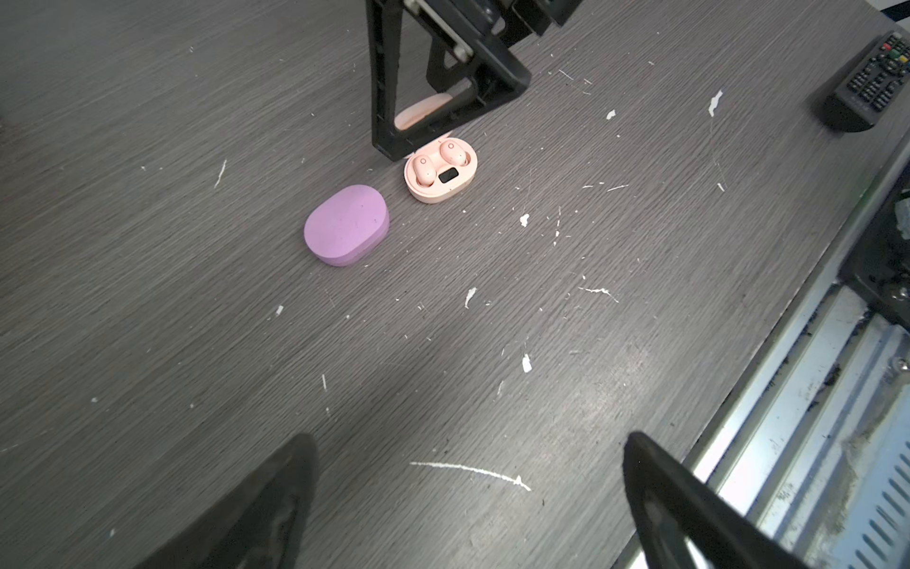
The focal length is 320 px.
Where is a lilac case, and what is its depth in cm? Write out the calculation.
Location: (346, 225)
Edge pixels: (312, 252), (383, 198)
Span in pixels = sqrt((383 - 312)^2 + (252 - 198)^2) = 89 px
Actual span: about 5.9 cm
Depth = focal length * actual span / span in pixels = 320 * 5.9 / 89 = 21.2 cm
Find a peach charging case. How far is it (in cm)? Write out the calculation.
Location: (441, 189)
Edge pixels: (408, 187), (474, 150)
Span in pixels = sqrt((474 - 408)^2 + (187 - 150)^2) = 76 px
Actual span: about 6.0 cm
Depth = focal length * actual span / span in pixels = 320 * 6.0 / 76 = 25.3 cm
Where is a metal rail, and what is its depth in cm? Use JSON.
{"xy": [812, 443], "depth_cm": 22.7}
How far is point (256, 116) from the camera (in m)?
0.27
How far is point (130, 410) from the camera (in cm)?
19.9
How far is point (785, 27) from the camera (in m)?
0.36
